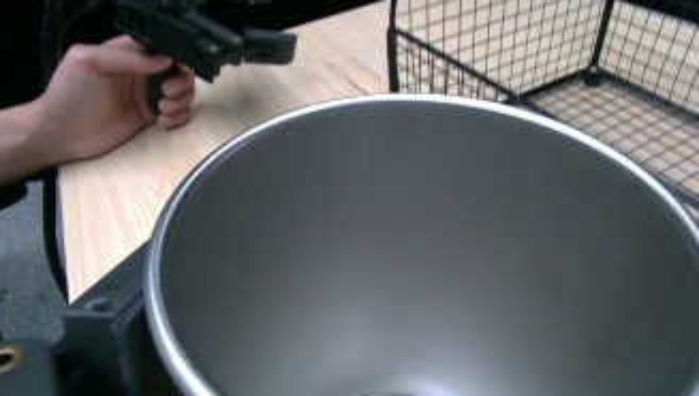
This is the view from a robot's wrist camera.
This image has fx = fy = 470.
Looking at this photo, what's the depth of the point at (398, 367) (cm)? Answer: 12.4
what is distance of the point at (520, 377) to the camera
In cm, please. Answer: 10.0
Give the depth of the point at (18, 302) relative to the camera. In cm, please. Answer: 118.4
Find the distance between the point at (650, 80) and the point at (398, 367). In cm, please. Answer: 39.2
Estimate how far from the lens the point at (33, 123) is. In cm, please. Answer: 35.9
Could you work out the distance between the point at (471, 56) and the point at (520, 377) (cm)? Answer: 41.2
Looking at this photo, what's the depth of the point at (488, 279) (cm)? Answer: 10.7
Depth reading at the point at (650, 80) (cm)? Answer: 39.0
